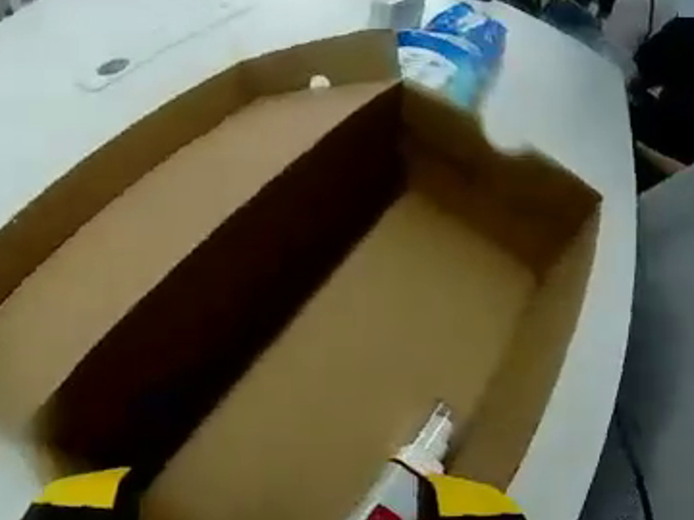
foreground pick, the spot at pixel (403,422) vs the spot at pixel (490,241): The spot at pixel (403,422)
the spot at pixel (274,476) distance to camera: 18.9 centimeters
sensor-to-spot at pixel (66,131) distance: 32.4 centimeters
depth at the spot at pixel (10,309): 18.5 centimeters
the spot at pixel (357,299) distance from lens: 25.6 centimeters
